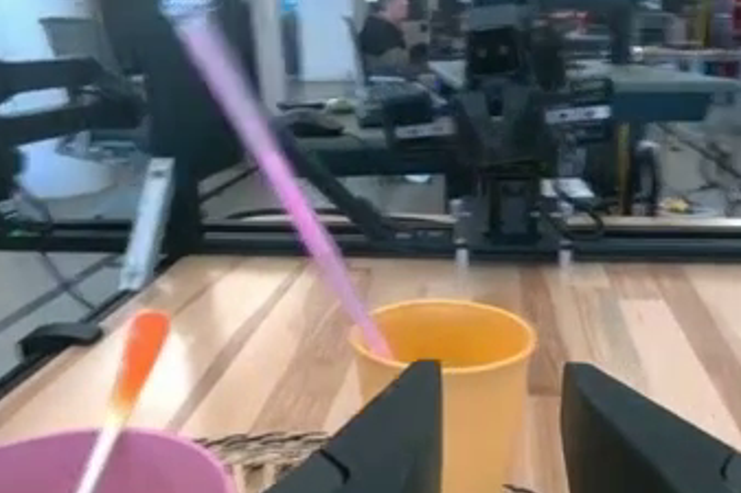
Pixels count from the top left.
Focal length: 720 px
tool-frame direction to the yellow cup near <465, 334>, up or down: down
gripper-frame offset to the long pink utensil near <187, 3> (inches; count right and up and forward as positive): [-3, 2, 4]
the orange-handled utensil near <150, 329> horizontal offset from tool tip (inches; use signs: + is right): -6
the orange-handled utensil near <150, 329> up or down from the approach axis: down
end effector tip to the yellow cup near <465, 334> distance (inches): 9
